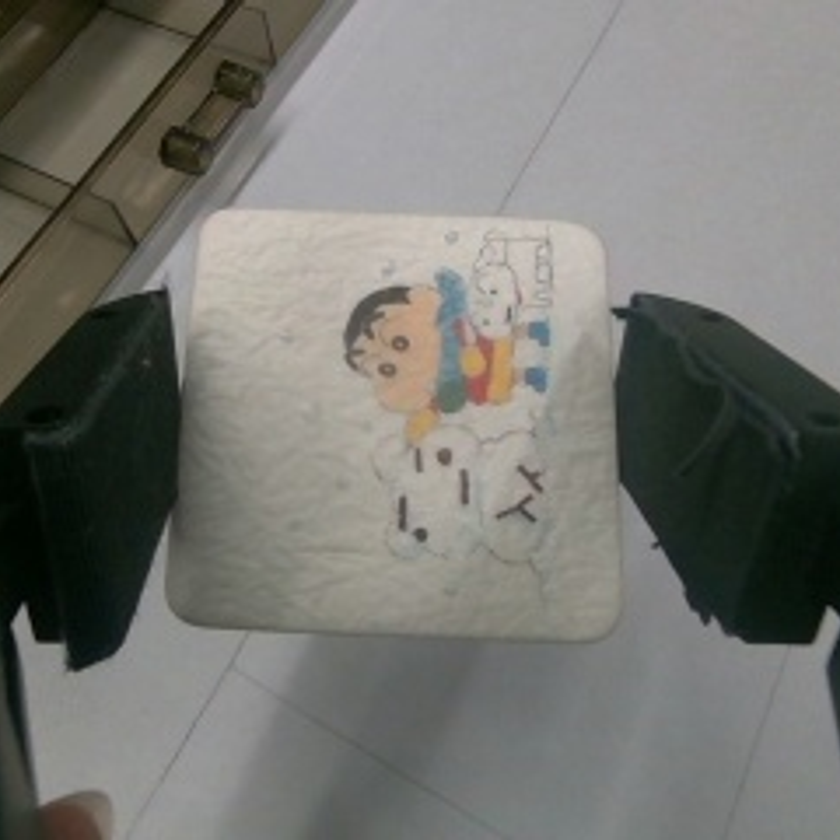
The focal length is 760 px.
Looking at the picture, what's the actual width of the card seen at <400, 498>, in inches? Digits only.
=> 2.2
